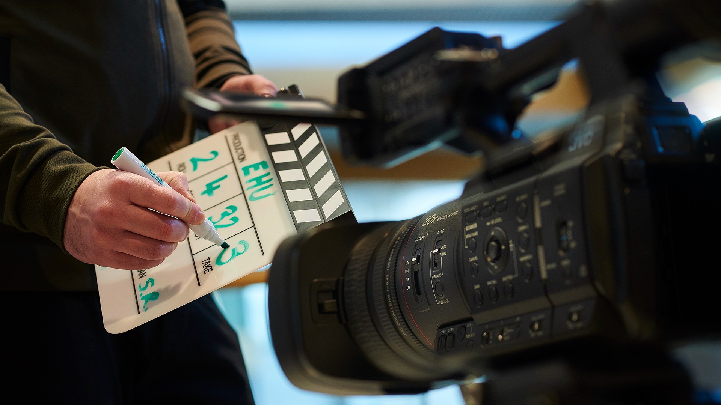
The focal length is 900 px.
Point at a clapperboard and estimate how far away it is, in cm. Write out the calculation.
Position in the image: (240, 212)
Opposite edges: (106, 326), (320, 138)
Span in pixels = sqrt((320 - 106)^2 + (326 - 138)^2) = 285 px
True span ≈ 27.2 cm
Depth = focal length * true span / span in pixels = 900 * 27.2 / 285 = 85.9 cm
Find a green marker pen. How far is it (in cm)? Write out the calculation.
Position in the image: (144, 171)
Opposite edges: (117, 150), (227, 247)
Span in pixels = sqrt((227 - 117)^2 + (247 - 150)^2) = 147 px
True span ≈ 12.4 cm
Depth = focal length * true span / span in pixels = 900 * 12.4 / 147 = 75.9 cm
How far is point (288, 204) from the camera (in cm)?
85.9
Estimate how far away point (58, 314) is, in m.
0.852
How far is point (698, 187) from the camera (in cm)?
61.0
